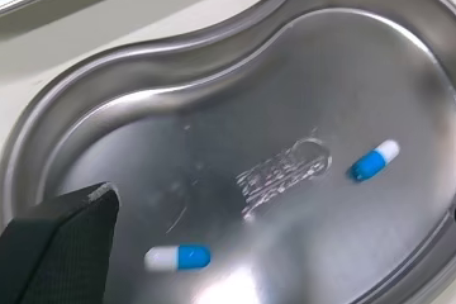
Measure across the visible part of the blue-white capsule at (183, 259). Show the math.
Real span ≈ 2.2 cm
Edge pixels: (145, 259), (209, 259)
Span in the image = 209 - 145 = 64 px
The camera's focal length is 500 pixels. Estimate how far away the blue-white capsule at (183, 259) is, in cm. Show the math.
Depth = focal length · real span / span in the image = 500 · 2.2 / 64 = 17.2 cm
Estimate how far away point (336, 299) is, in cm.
17.3
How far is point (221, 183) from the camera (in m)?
0.178
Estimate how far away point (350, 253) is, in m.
0.179
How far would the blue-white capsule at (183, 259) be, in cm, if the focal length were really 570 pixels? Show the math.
Depth = focal length · real span / span in the image = 570 · 2.2 / 64 = 19.6 cm
